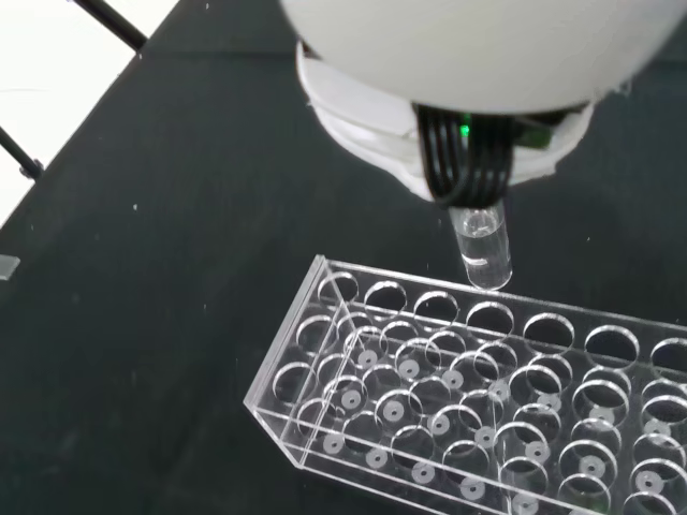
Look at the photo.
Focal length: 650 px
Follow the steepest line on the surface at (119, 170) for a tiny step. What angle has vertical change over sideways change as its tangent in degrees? 0 deg
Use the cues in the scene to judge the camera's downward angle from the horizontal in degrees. 50 deg
